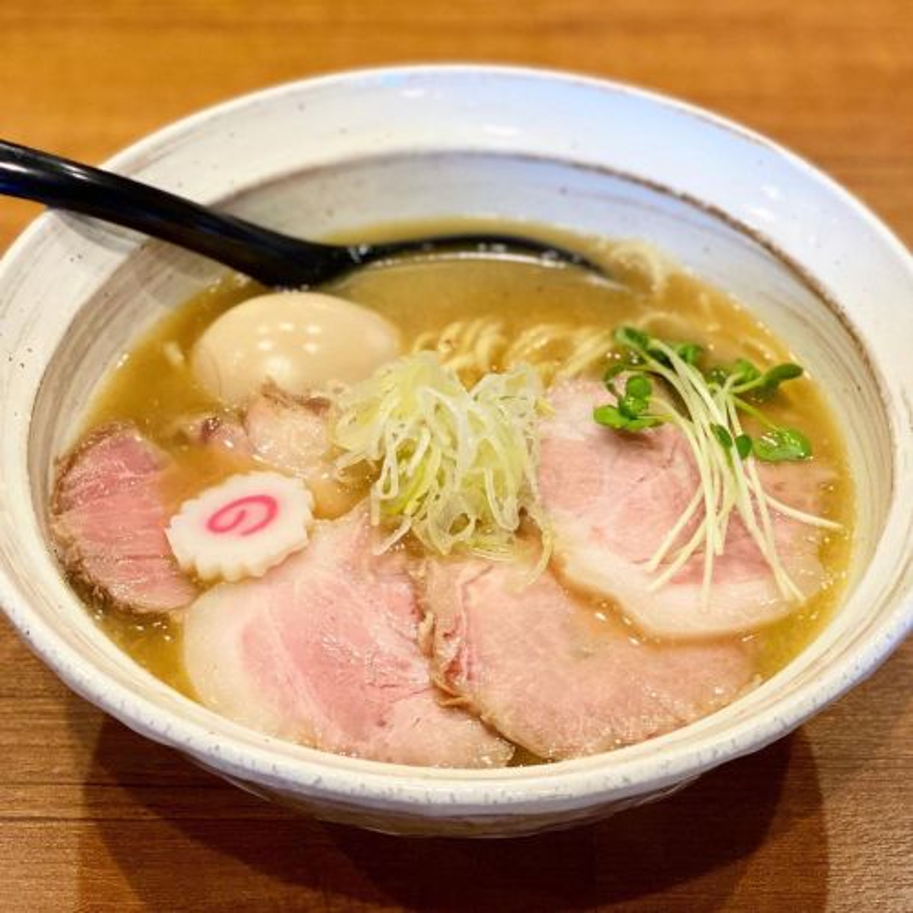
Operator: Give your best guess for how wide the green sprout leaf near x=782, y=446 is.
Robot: 0.8 centimeters.
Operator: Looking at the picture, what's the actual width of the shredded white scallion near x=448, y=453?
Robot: 5.4 centimeters.
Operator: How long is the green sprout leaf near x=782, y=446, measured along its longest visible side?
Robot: 1.4 centimeters.
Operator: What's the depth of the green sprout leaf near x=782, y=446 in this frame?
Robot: 41.4 centimeters.
